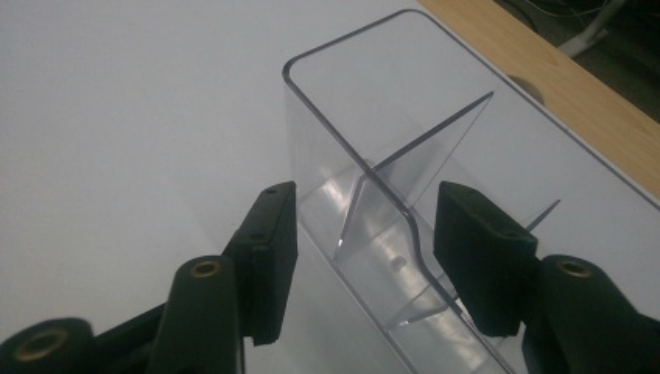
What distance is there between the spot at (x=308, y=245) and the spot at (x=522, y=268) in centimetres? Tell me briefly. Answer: Approximately 12.8 cm.
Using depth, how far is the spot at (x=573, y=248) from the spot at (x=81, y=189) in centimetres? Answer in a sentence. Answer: I'd say 28.7 cm.
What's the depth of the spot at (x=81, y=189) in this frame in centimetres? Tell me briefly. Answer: About 18.7 cm.
